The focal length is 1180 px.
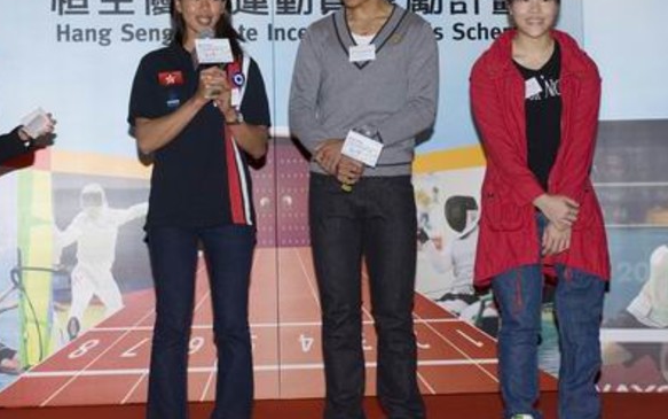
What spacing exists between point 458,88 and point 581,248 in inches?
67.5

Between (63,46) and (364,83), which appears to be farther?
(63,46)

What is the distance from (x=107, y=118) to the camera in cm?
527

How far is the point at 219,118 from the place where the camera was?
12.6 ft

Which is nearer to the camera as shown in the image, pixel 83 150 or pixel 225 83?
pixel 225 83

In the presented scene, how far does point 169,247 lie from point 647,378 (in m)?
2.70

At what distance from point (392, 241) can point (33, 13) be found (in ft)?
7.46

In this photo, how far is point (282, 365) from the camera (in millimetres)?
5354

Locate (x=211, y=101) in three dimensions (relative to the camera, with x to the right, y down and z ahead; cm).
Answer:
(-39, -35, 379)

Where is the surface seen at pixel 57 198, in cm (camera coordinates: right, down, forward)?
(-124, -5, 524)

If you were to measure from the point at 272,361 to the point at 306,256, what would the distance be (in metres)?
0.50

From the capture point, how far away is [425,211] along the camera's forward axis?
5.46 metres

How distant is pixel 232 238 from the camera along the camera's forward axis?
375 cm

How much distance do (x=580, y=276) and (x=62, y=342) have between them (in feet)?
7.90

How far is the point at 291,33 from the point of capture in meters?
5.38

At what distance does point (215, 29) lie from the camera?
12.6 feet

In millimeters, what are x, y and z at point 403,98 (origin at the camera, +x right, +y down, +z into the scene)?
(231, -368, 3925)

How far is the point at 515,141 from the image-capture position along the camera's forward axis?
392 cm

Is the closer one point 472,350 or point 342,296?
point 342,296

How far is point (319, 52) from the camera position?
400cm

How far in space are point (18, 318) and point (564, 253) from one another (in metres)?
2.52
